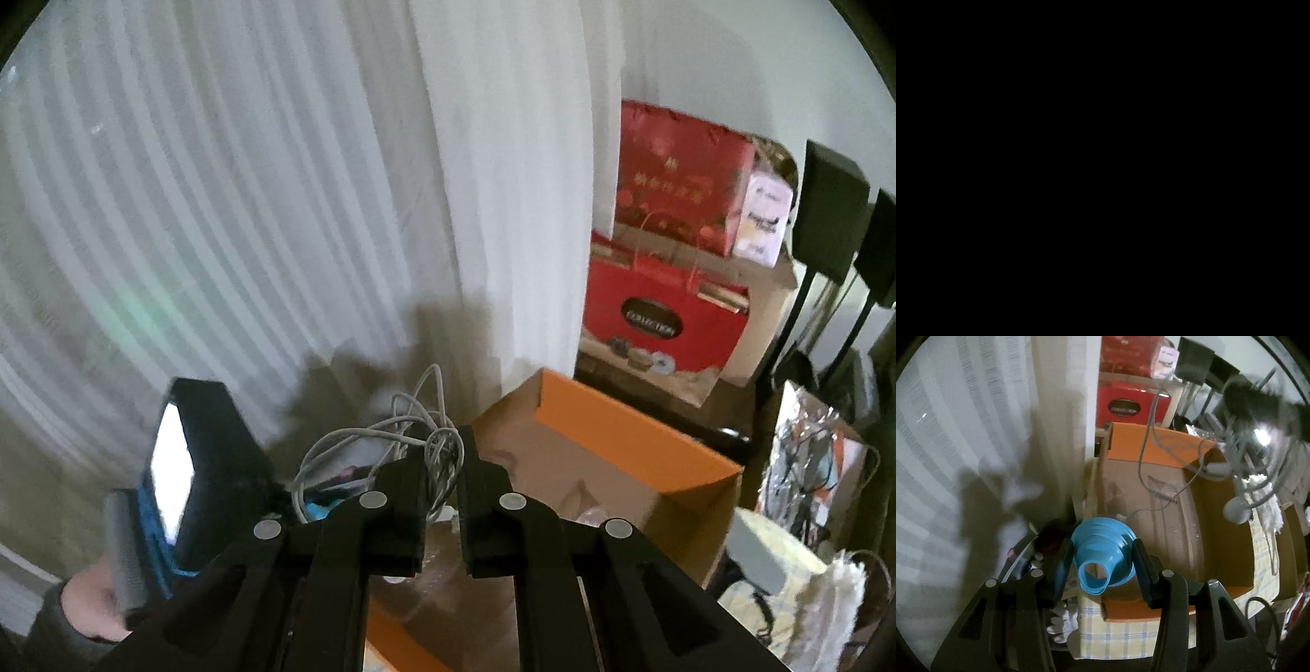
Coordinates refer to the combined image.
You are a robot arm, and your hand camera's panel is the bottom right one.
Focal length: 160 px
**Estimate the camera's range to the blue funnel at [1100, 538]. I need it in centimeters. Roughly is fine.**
11 centimeters.

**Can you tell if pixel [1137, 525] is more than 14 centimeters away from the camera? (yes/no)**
Yes.

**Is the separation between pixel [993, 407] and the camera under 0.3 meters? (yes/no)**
Yes.

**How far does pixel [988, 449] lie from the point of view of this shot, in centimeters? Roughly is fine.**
17 centimeters.

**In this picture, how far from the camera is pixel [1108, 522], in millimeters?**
122 millimeters.

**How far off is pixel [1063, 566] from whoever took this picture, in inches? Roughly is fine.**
4 inches.

